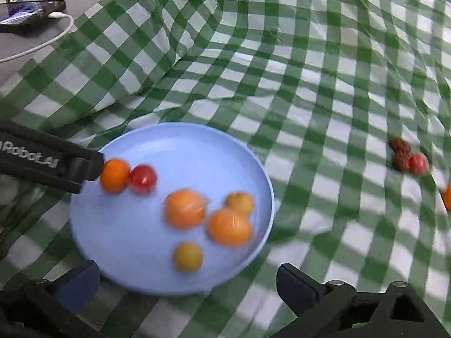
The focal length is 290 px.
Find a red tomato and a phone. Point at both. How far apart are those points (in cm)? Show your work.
Red tomato: pixel (142, 178), depth: about 28.7 cm
Phone: pixel (16, 13), depth: about 26.8 cm
Gap in the image plane: about 27.9 cm
Depth gap = 28.7 - 26.8 = 1.9 cm
Distance = sqrt(gap in the image plane^2 + depth gap^2) = sqrt(27.9^2 + 1.9^2) = 28.0 cm
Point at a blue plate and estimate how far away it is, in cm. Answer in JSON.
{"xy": [191, 143], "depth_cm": 33.1}
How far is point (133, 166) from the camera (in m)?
0.317
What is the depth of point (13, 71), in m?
0.255
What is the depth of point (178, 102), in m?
0.397
